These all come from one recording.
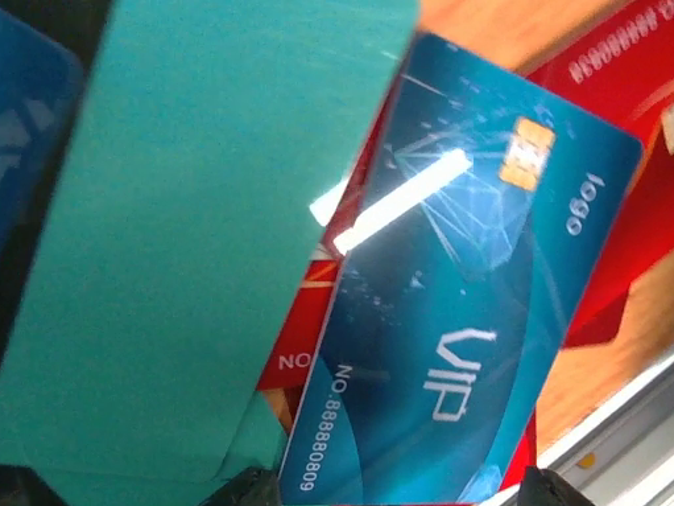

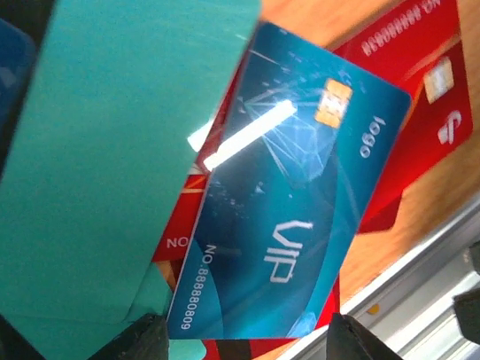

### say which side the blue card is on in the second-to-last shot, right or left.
Right.

